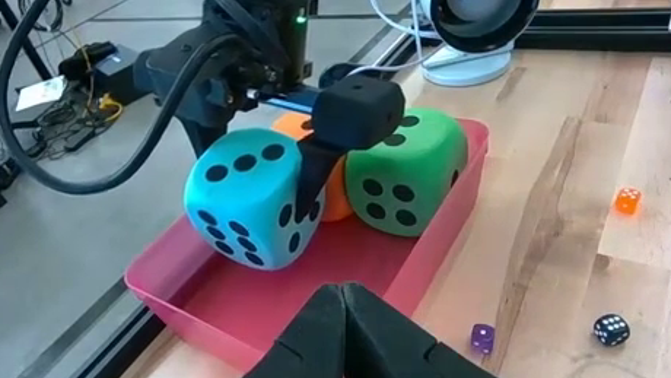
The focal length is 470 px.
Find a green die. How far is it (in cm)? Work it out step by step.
Pixel: (403, 174)
Edge pixels: (366, 222), (439, 111)
Apparent size = √((439 − 366)² + (222 − 111)²) = 133 px
Physical size ≈ 10.6 cm
Depth = focal length × physical size ÷ apparent size = 470 × 10.6 ÷ 133 = 37.5 cm
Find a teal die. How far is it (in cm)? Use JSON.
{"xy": [241, 186], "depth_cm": 31.7}
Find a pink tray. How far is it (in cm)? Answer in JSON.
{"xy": [228, 305], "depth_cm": 38.3}
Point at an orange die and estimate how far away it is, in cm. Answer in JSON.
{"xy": [339, 210], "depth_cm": 40.5}
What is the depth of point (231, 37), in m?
0.27
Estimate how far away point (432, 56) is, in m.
0.58
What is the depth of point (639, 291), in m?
0.31
